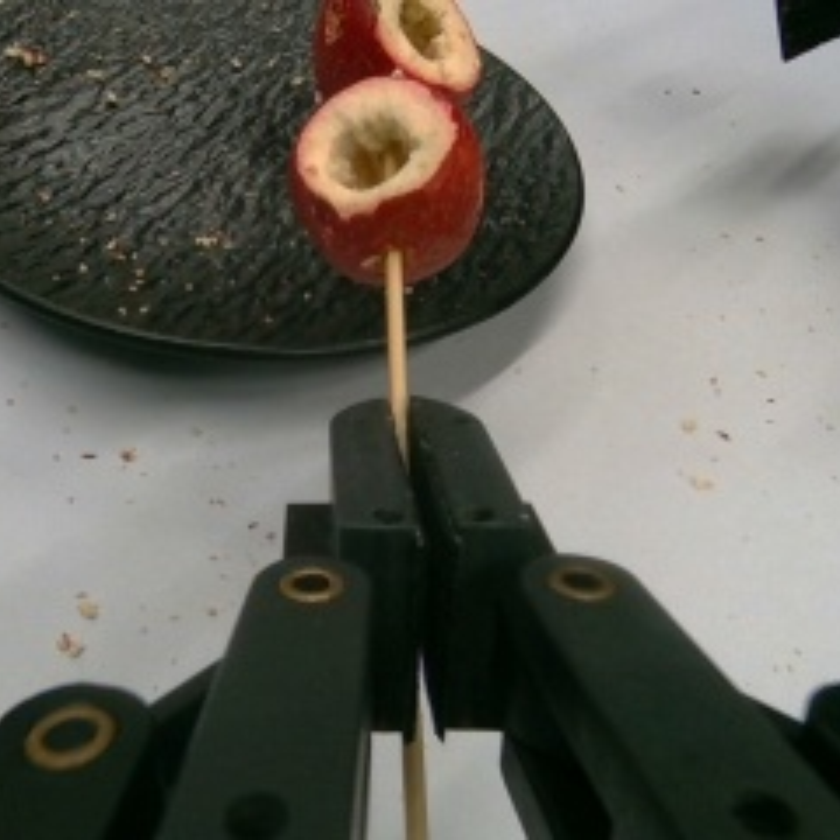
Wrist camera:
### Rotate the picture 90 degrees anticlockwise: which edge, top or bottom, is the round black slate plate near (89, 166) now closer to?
bottom

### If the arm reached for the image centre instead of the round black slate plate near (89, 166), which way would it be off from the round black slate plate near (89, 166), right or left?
right

